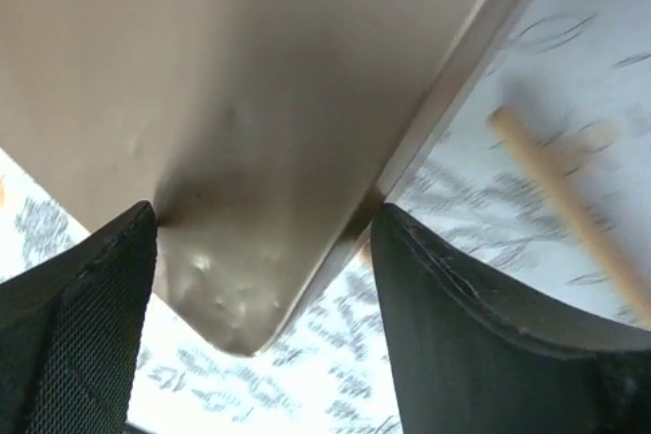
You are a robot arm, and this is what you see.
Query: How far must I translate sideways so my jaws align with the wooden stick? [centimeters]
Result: From here, 7.5 centimetres right.
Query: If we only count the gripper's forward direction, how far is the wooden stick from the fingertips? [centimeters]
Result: Approx. 2.7 centimetres.
